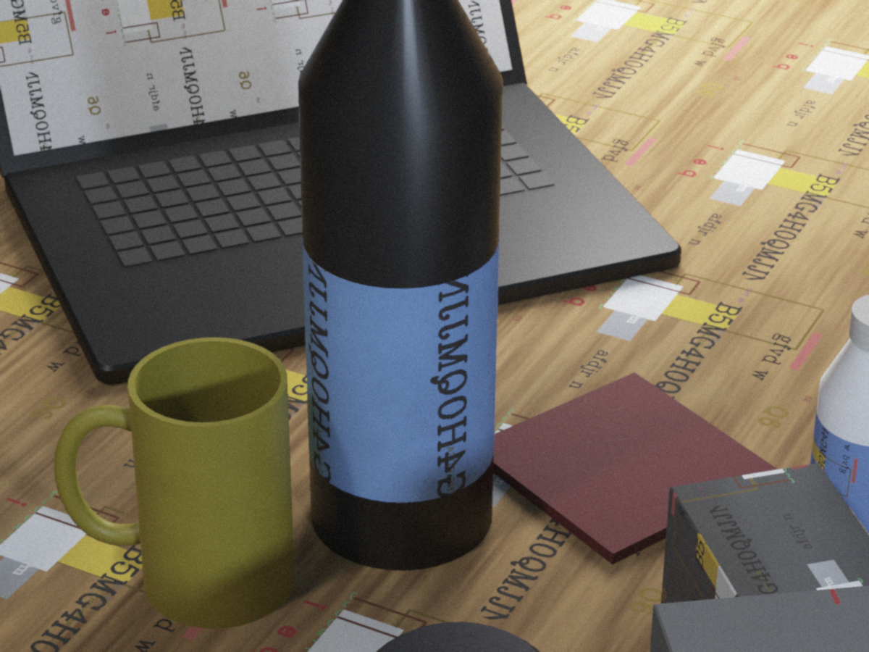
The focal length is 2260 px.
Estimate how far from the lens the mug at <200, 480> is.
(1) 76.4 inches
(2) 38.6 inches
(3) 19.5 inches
2
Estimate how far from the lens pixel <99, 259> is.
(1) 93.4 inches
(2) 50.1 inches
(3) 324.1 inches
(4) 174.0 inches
2
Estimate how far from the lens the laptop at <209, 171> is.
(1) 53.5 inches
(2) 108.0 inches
1
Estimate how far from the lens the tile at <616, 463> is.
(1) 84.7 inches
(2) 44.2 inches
2
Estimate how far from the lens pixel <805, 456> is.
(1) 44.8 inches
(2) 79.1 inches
1
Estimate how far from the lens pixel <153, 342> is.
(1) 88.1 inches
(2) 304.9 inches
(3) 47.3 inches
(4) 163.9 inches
3
